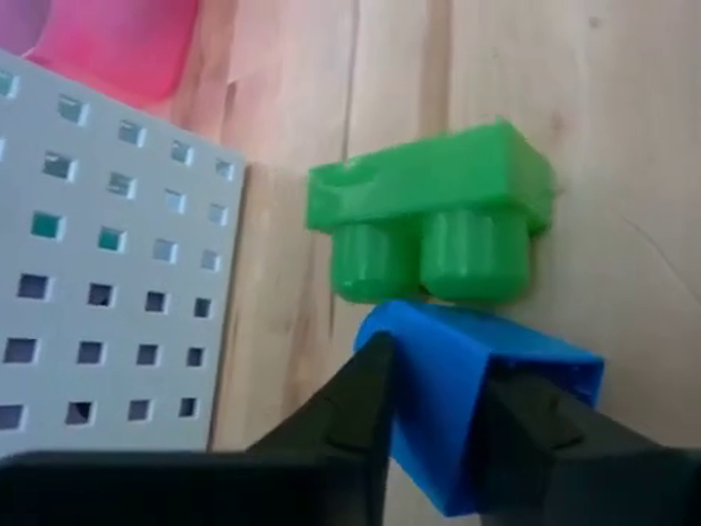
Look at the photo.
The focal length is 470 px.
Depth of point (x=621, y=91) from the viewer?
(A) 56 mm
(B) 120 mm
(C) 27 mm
B
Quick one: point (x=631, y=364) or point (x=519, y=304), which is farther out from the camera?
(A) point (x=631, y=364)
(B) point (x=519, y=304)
B
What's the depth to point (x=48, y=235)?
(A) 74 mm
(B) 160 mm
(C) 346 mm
B
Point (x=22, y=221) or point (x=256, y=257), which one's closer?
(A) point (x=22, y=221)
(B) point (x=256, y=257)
A
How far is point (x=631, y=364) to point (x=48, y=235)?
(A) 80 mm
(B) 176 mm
B
